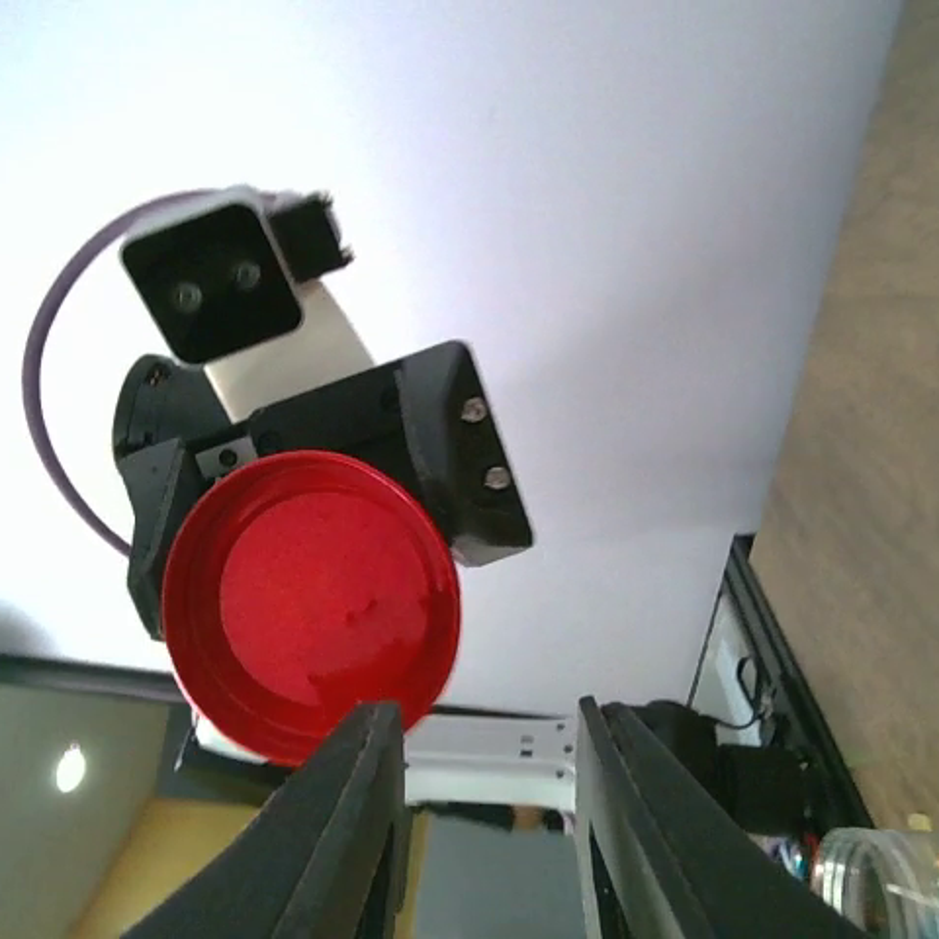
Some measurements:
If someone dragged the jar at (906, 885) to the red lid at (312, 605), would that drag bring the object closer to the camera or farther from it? Closer
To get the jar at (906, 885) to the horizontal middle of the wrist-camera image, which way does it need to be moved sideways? Left
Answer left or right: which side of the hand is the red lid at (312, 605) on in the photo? Left
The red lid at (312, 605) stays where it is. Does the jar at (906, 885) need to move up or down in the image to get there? Up
